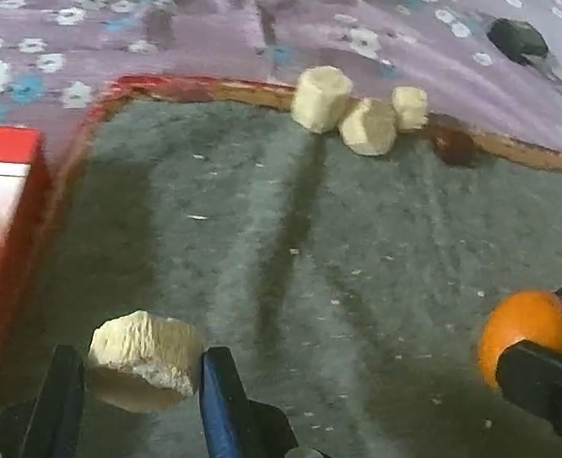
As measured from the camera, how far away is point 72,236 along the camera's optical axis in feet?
0.675

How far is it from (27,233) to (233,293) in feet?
0.285

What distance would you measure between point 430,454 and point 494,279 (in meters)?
0.103

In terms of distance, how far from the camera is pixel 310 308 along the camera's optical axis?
0.213 m

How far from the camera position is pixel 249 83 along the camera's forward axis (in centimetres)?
29.4

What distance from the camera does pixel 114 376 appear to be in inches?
4.32

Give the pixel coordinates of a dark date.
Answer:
(454, 145)

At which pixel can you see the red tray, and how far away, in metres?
(10, 280), 0.172 metres

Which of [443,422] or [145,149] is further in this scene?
[145,149]

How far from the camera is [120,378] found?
110 millimetres

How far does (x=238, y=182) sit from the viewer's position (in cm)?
24.8

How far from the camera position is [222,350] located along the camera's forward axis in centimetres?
11.7

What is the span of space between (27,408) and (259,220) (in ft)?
0.517

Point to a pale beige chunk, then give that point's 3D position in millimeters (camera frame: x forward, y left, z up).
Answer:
(143, 371), at (109, 29, -32)

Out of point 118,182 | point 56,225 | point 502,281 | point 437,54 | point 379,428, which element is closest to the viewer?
point 379,428

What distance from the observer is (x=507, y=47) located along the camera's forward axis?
0.437m

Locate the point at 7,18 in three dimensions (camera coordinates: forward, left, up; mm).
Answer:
(315, 189, 156)

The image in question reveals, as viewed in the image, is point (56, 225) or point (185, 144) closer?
point (56, 225)

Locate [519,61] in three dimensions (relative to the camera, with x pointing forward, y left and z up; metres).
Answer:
(0.435, -0.232, 0.151)

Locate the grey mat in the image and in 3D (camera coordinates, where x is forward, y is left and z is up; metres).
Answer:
[314,297], at (0.217, -0.014, -0.028)

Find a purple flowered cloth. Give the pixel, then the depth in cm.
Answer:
(61, 26), 31.9 cm

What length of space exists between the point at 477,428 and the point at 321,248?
0.346 ft
